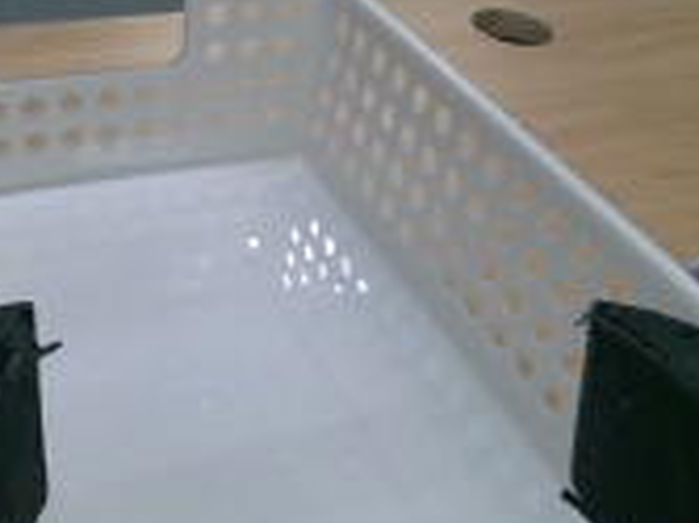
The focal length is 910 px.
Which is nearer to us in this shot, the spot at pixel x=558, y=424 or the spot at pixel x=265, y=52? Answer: The spot at pixel x=558, y=424
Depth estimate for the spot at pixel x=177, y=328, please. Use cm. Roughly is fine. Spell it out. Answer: Thirty-one centimetres
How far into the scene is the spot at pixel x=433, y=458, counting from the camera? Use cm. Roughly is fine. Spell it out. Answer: Twenty-nine centimetres
